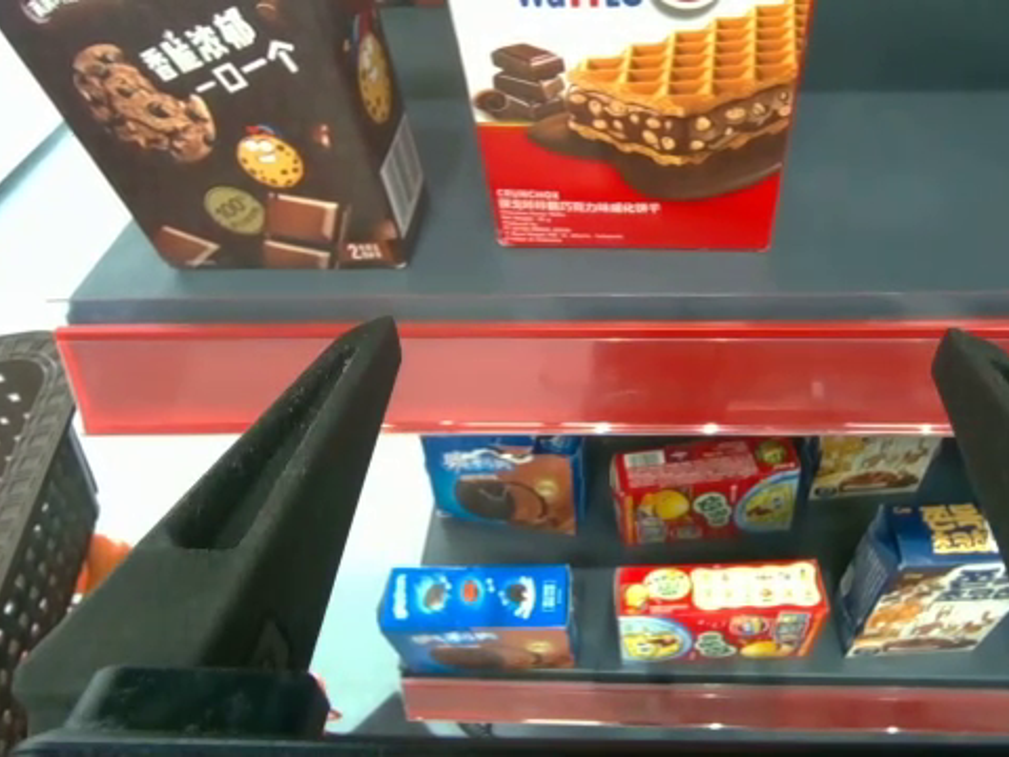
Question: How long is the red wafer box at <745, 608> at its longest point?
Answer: 0.139 meters

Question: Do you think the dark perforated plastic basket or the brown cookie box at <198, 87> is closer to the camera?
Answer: the brown cookie box

